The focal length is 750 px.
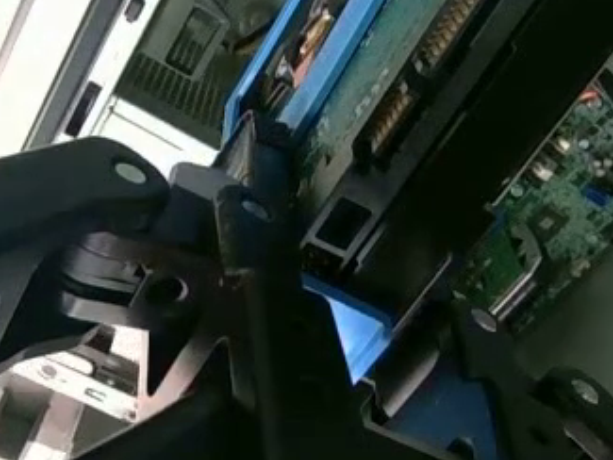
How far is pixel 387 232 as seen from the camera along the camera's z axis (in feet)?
0.41

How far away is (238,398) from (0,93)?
0.45 meters

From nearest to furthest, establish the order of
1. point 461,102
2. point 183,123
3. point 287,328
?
point 287,328, point 461,102, point 183,123

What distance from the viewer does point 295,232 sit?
0.387ft

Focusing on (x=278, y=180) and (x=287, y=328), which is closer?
(x=287, y=328)

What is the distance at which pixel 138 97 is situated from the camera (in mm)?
318

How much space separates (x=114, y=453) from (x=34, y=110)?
25.3cm

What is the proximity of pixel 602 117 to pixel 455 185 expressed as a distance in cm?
38.8

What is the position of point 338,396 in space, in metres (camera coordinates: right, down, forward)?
(0.004, 0.019, 0.083)

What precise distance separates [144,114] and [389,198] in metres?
0.21

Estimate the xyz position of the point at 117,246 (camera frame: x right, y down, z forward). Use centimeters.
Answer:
(-2.6, 0.2, 10.4)

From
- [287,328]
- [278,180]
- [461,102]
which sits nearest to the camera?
[287,328]

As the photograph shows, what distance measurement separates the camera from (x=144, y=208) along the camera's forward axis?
0.10 m

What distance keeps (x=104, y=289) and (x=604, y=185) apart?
0.44 m

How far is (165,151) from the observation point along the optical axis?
0.32 m

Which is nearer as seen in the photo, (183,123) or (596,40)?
(596,40)

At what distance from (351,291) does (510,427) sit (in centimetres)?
4.2

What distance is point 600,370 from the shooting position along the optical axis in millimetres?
462

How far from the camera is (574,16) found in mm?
106

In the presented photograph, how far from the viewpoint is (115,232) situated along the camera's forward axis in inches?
4.05

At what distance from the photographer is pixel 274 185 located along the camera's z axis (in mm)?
130

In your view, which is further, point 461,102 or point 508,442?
point 461,102

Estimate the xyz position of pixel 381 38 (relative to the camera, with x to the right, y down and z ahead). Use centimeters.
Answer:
(1.3, -3.3, 13.1)
